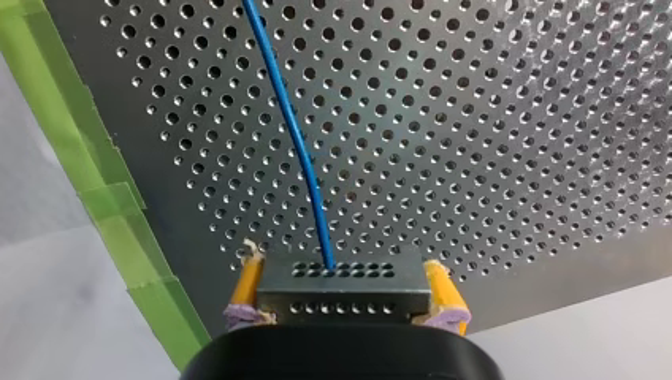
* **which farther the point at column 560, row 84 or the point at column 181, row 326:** the point at column 181, row 326
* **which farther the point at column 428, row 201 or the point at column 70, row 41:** the point at column 428, row 201
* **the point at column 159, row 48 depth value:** 29.7 cm
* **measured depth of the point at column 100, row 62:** 29.9 cm
